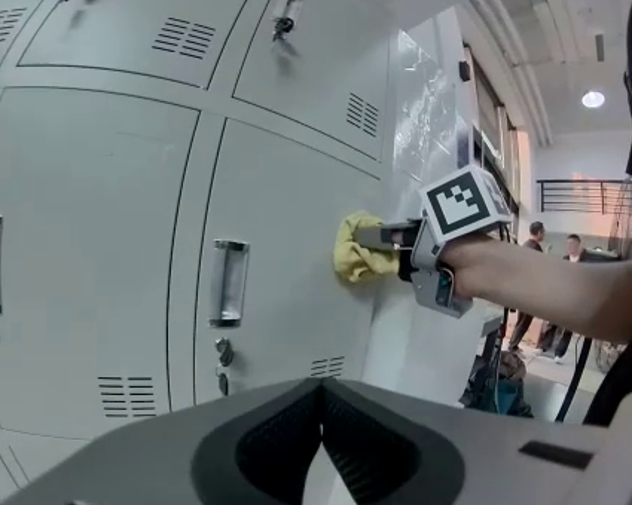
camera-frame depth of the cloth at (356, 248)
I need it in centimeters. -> 32.8
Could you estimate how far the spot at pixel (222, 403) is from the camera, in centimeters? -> 7.4
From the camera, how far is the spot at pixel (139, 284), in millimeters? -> 202
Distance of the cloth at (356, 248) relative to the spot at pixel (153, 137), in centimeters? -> 29.3
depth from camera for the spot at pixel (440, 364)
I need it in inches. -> 18.5
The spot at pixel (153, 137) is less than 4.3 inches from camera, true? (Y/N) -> N
